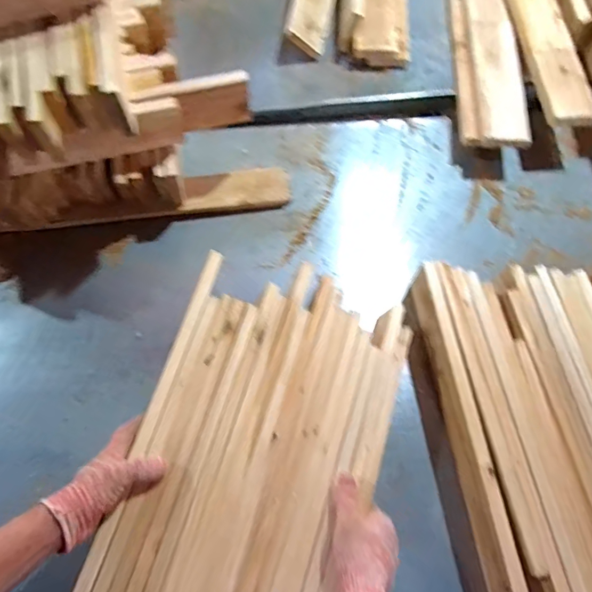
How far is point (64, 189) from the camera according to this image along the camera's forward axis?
677mm

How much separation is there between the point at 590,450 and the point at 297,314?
0.434m

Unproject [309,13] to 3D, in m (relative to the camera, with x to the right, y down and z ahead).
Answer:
(0.022, -0.546, 0.872)

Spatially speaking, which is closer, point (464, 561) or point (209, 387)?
point (209, 387)

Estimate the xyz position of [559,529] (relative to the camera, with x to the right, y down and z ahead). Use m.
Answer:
(0.334, 0.299, 0.551)

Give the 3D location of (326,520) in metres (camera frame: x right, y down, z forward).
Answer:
(0.037, 0.287, 0.526)

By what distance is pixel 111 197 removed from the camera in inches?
27.60

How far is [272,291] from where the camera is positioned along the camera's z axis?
0.640 metres

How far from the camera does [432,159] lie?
84.0cm

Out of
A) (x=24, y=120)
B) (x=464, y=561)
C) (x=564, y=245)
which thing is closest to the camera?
(x=24, y=120)

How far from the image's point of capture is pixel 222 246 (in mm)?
729

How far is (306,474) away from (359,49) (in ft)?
2.575

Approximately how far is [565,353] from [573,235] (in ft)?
0.926

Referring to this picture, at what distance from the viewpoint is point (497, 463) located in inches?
22.88

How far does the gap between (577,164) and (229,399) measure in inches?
31.17

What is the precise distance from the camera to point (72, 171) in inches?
26.08

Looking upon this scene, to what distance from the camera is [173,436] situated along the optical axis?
1.737 feet

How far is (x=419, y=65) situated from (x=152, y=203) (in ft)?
1.949

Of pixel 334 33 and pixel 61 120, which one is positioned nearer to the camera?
pixel 61 120

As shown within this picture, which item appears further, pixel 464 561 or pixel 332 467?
pixel 464 561

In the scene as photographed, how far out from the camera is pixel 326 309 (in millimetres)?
636

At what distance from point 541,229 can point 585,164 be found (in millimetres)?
177

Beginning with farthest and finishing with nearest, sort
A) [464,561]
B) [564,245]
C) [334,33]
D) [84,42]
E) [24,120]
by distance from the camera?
[334,33] > [564,245] > [464,561] > [84,42] > [24,120]
